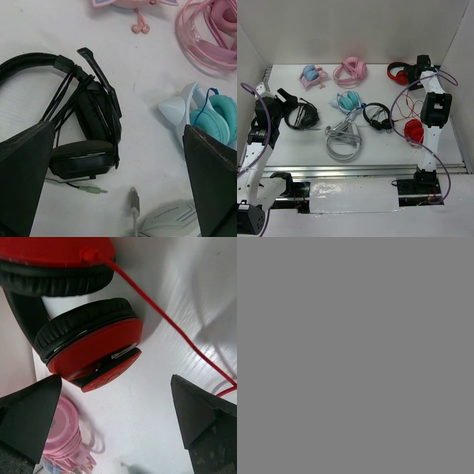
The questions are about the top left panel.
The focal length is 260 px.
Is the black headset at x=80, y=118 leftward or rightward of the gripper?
Left

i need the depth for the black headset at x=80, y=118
Approx. 364 mm

